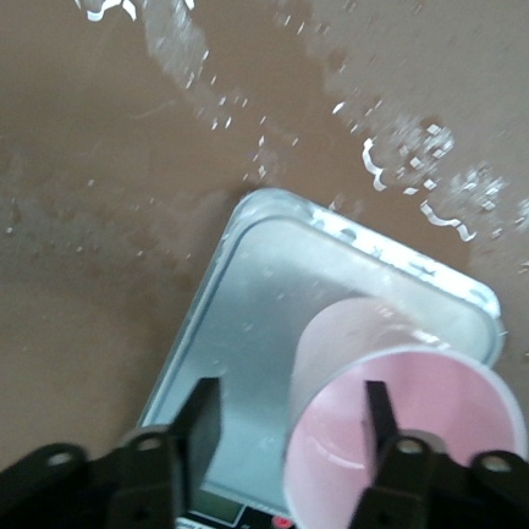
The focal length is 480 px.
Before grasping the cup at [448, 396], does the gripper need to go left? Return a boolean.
False
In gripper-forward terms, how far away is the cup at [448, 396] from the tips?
2.4 cm
